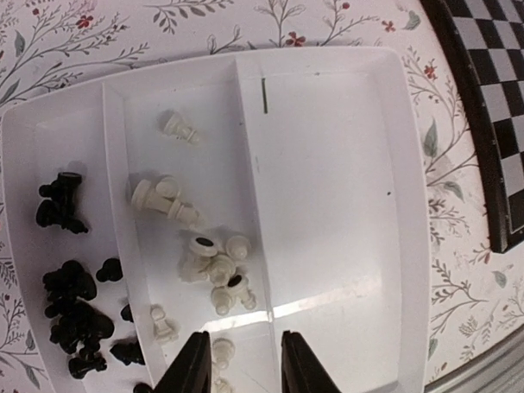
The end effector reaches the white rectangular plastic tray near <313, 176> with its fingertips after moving 4.3 cm right, 1.7 cm up and 11.2 cm forward.
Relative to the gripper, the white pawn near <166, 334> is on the left.
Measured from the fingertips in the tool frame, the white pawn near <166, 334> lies 5.3 cm left, 7.3 cm down and 5.7 cm forward.
